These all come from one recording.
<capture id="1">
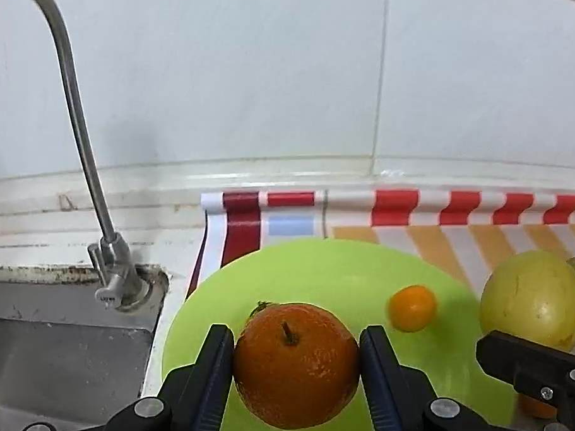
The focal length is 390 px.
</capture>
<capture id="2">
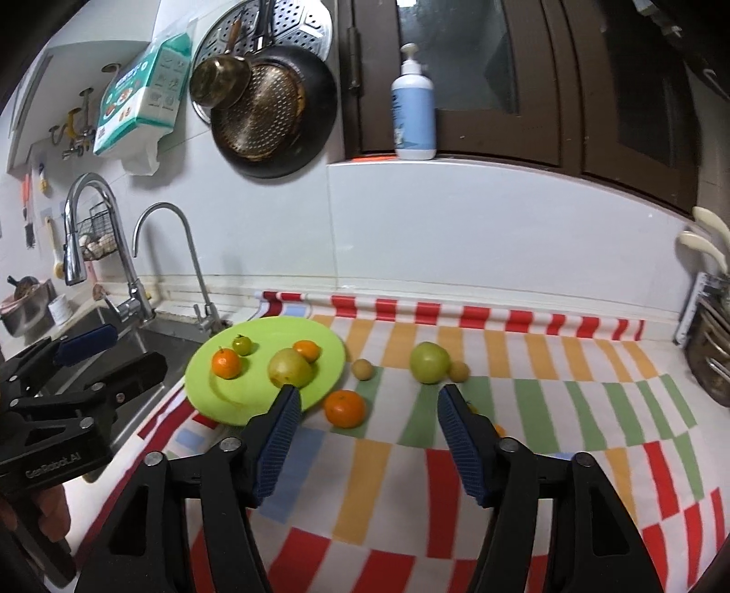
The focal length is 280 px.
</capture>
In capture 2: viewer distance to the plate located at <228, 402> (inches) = 11
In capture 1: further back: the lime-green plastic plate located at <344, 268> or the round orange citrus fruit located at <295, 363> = lime-green plastic plate
